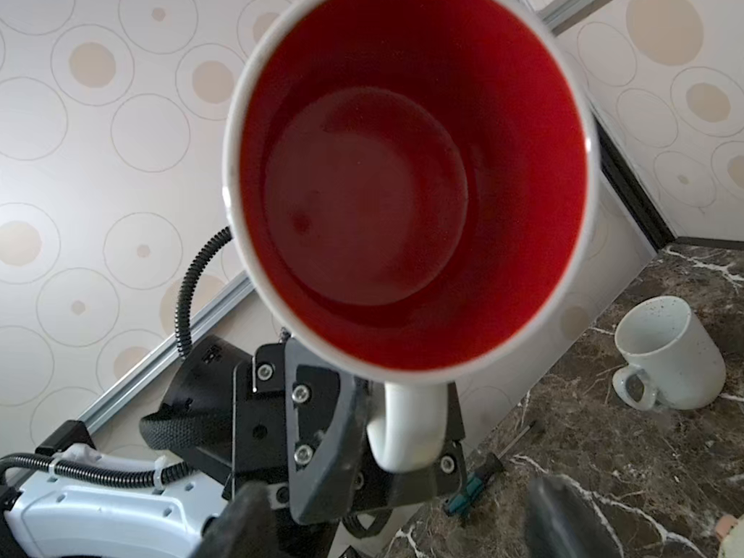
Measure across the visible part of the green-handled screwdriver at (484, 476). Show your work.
True size ~ 16.5 cm
Edges: (451, 515), (532, 422)
Apparent size = sqrt((532 - 451)**2 + (515 - 422)**2) = 123 px
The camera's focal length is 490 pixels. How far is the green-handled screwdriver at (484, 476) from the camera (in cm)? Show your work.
Distance = focal length * true size / apparent size = 490 * 16.5 / 123 = 65.7 cm
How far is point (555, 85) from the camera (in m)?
0.093
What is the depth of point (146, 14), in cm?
68.9
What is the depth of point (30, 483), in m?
0.351
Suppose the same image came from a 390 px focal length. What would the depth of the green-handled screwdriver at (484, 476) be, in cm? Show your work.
Distance = focal length * true size / apparent size = 390 * 16.5 / 123 = 52.3 cm
